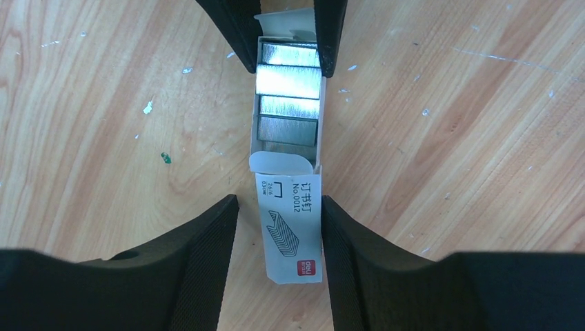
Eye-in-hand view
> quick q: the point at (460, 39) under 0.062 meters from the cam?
nope
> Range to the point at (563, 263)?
3.3 centimeters
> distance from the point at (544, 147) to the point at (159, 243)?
17.3 centimeters
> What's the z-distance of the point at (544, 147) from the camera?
14.2 centimeters
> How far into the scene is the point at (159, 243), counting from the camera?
8.6 centimeters
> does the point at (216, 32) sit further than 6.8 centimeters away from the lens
yep
